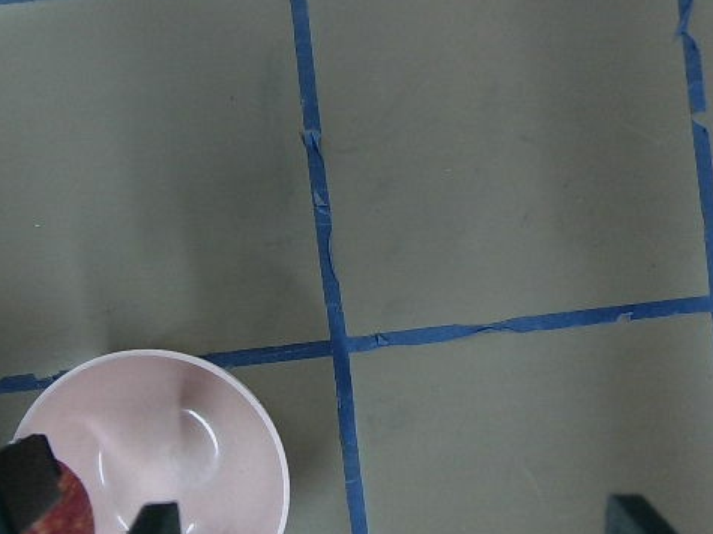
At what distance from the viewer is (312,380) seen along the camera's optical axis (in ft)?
1.416

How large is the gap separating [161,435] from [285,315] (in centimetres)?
10.8

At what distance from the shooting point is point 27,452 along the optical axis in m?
0.241

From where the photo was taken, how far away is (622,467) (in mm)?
437

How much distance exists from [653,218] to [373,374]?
198mm

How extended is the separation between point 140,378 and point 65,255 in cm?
9.1

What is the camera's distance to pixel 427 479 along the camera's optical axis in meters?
0.435

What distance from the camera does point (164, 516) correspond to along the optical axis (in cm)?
13.7

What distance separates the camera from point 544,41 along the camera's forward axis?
0.426 meters

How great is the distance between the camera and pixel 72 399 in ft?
1.250

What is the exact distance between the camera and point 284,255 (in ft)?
1.405

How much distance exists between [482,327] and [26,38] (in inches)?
13.10

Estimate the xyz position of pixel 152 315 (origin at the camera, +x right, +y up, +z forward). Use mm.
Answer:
(-127, -30, 428)

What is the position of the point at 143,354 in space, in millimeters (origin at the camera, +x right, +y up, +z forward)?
(-112, -46, 361)

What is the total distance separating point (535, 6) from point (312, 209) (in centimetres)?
18.4

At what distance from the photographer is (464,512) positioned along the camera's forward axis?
436 mm

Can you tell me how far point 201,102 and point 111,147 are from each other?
0.062m

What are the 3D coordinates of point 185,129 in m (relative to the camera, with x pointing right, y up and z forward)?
(-0.105, 0.085, 0.424)
